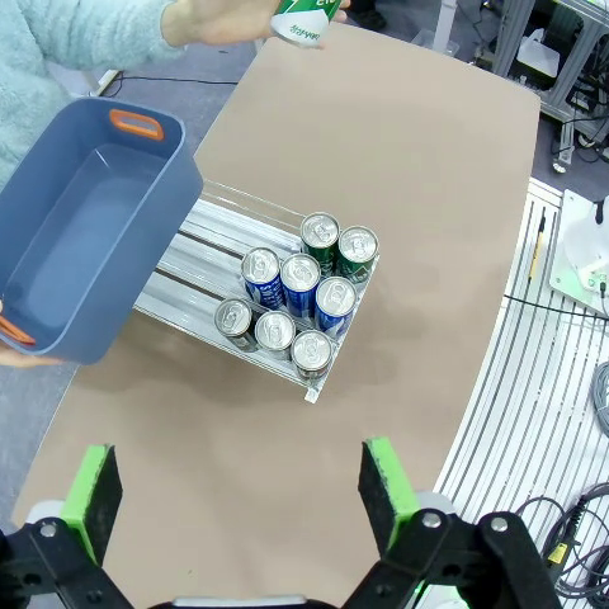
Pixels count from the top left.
1. With the gripper fingers opening to 2 cm, is the can at x=298, y=298 too wide to fit between them? Write 1 for yes and 0 for no.
1
2. Does the bin at x=75, y=230 have to move left or right to be centred horizontally in the picture?
right
3. Getting the bin at x=75, y=230 to the can at x=298, y=298 means moving it which way on screen, right or left?
right
